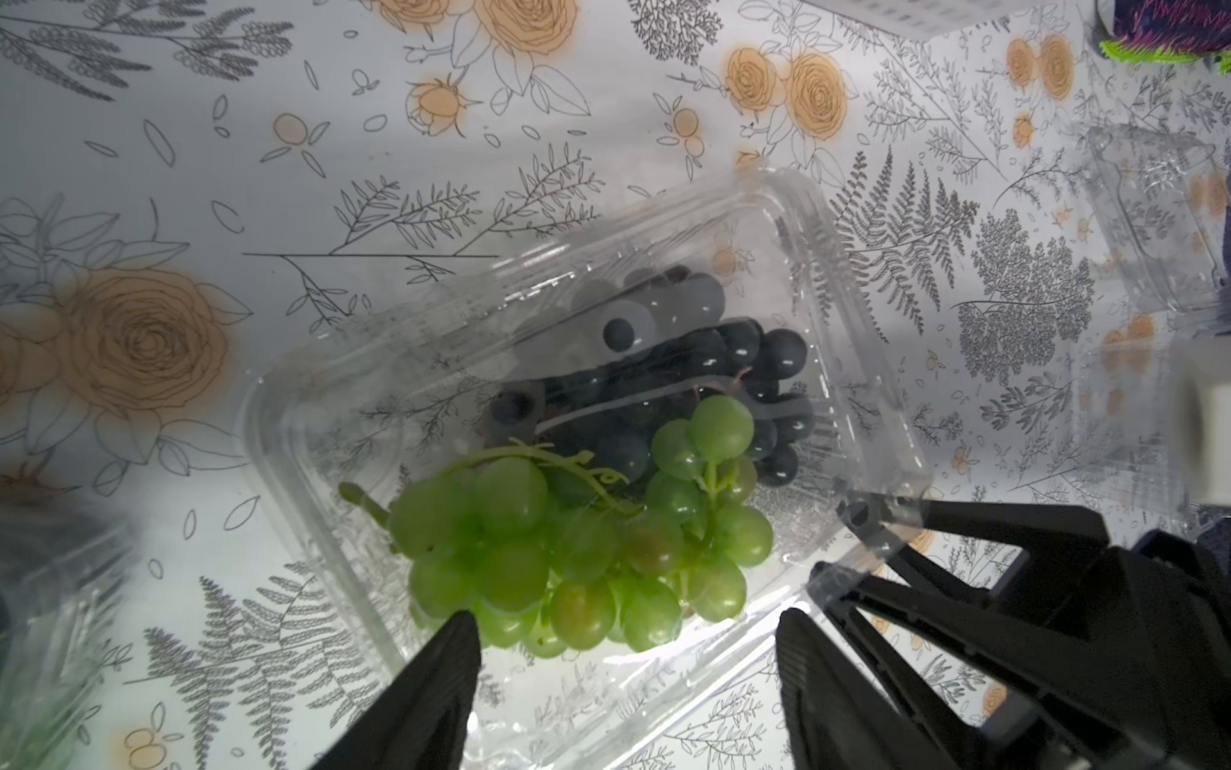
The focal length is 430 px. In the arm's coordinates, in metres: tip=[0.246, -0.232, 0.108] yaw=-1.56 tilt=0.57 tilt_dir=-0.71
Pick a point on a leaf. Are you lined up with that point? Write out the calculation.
Leaf: at (566, 100)
Spot straight below the gripper: (534, 501)
Error right in the picture ≈ 0.016 m
Error up in the picture ≈ 0.155 m
Picture right, in the arm's axes = (cos(yaw), sin(yaw)) = (cos(-1.56), sin(-1.56)) = (0.011, -1.000)
Picture up, in the arm's axes = (-sin(yaw), cos(yaw)) = (1.000, 0.011)
Move = error right × picture right + error up × picture up = 0.016 × (0.011, -1.000) + 0.155 × (1.000, 0.011) = (0.155, -0.014) m
Goal = tip + move = (0.246, -0.232) + (0.155, -0.014) = (0.401, -0.246) m
Length of the move = √(0.155² + (-0.014)²) = 0.156 m
Lined up (within 0.02 m)? 0.156 ≥ 0.02, so no
